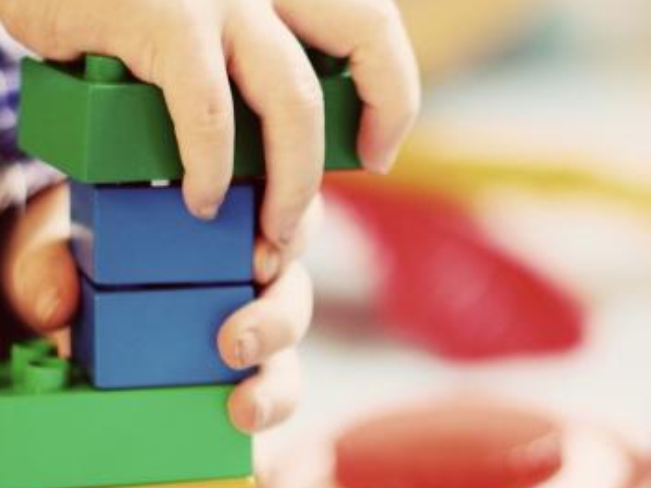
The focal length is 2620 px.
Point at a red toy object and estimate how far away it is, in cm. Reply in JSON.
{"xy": [455, 277], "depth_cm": 84.6}
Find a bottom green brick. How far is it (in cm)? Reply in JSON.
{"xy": [63, 427], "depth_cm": 50.9}
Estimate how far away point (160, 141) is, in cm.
49.7
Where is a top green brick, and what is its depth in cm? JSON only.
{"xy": [141, 127], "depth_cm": 49.5}
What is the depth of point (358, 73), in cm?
51.4
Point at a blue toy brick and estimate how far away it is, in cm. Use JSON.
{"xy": [160, 236], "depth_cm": 50.6}
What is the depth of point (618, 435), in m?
0.67
